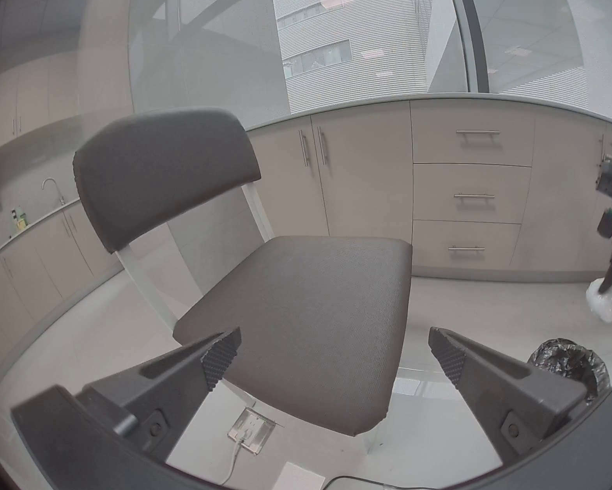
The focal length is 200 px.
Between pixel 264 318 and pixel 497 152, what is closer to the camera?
pixel 264 318

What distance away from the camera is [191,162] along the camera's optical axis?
34.2 centimetres

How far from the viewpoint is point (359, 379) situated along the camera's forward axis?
0.612 ft

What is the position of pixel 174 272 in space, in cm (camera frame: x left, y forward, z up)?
(54.3, 76.2, -11.9)

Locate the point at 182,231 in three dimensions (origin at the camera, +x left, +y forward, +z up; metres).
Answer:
(0.488, 0.737, 0.047)

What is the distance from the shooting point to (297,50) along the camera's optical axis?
3.221 feet

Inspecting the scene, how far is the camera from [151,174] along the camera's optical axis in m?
0.28

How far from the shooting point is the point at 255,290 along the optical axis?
14.37 inches

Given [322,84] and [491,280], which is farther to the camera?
[322,84]

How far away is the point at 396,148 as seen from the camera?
62.0 centimetres

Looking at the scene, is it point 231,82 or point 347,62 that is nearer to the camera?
point 231,82

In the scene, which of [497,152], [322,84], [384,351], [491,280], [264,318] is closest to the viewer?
[384,351]

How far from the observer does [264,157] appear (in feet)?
2.89

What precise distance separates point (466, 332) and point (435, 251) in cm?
35.0

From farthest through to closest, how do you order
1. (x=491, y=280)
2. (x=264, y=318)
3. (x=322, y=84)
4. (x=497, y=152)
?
(x=322, y=84)
(x=491, y=280)
(x=497, y=152)
(x=264, y=318)

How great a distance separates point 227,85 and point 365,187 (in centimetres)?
83.2

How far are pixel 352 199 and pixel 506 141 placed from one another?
0.62 m

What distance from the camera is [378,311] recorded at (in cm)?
26.1

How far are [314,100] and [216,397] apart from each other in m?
1.60

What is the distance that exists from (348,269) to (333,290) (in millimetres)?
58

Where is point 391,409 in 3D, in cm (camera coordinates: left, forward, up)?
(-23.0, 45.5, -48.0)

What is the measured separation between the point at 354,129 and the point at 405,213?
0.38 meters

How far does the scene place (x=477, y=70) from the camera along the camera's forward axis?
0.55 metres
